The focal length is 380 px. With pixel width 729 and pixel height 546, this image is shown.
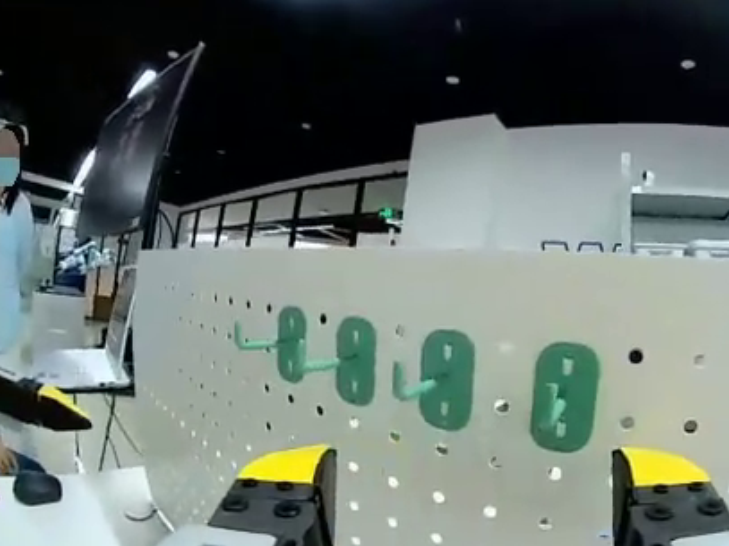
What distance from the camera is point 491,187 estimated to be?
8.584ft

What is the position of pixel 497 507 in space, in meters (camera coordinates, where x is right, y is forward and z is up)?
(0.051, 0.136, -0.104)

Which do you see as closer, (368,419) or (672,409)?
(672,409)

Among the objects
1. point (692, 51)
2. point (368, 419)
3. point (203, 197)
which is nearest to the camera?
point (368, 419)

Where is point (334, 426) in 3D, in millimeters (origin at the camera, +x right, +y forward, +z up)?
(-20, 197, -83)

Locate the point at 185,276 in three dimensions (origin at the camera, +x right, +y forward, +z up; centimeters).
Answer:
(-17.5, 33.6, -0.3)

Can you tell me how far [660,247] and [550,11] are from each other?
57.70 inches

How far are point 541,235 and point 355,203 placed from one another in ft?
7.394

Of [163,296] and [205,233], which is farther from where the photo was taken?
[205,233]

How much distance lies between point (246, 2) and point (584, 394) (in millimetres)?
2703

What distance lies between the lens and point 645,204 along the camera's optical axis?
1.709 m

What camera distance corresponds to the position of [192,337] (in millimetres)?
315

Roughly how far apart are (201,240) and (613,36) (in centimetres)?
600.0

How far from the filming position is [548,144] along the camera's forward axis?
2512mm

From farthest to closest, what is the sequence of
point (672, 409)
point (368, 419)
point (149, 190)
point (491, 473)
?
1. point (149, 190)
2. point (368, 419)
3. point (491, 473)
4. point (672, 409)

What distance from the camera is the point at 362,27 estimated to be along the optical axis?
2.099 metres

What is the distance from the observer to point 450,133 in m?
2.862

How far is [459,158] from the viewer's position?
9.111 ft

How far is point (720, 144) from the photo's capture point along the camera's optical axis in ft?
5.428

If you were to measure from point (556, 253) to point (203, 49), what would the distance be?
0.761 metres

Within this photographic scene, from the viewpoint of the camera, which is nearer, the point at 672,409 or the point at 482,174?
the point at 672,409

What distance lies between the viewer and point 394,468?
0.170 m

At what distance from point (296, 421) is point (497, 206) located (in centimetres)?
269.3
